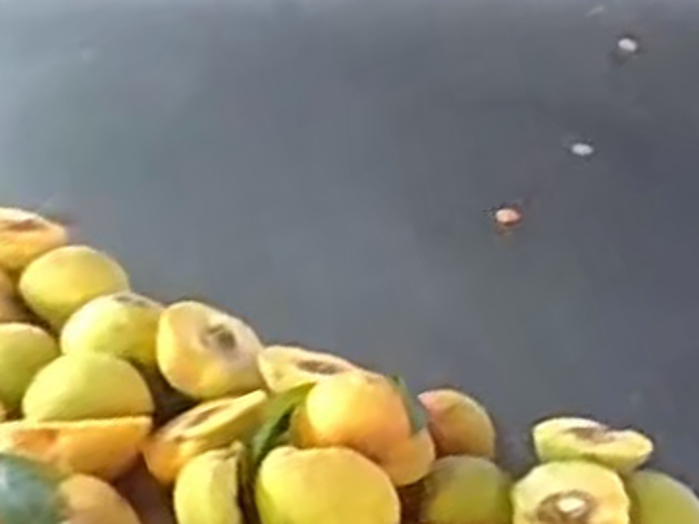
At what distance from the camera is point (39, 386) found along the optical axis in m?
0.694

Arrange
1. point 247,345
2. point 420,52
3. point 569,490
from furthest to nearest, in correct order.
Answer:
point 420,52 > point 247,345 > point 569,490

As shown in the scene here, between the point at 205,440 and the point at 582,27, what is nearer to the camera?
the point at 205,440

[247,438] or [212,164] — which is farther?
[212,164]

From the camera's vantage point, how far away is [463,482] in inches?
25.84

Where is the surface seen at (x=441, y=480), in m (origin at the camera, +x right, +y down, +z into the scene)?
(0.045, 0.108, 0.661)

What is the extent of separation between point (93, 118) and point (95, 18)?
9.7 cm

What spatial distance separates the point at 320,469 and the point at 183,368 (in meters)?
0.135

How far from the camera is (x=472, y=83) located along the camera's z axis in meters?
1.081

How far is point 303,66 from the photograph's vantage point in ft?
3.673

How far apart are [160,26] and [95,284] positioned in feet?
1.377

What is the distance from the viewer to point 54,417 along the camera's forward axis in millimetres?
674

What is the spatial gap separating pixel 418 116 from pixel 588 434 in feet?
1.523

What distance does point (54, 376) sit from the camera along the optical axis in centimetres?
69.8

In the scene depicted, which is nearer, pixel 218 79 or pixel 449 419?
pixel 449 419

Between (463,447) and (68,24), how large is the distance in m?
0.693

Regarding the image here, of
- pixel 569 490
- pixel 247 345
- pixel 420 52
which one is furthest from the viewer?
pixel 420 52

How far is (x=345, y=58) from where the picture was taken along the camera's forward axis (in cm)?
111.3

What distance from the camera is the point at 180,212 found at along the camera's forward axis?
1.204 meters

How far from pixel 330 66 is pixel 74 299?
15.91 inches

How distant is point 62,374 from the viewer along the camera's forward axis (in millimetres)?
695

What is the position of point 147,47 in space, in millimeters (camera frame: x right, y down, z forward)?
(-174, -185, 1163)

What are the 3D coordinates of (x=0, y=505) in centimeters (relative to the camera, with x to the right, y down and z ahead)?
(-15.5, 10.8, 60.0)
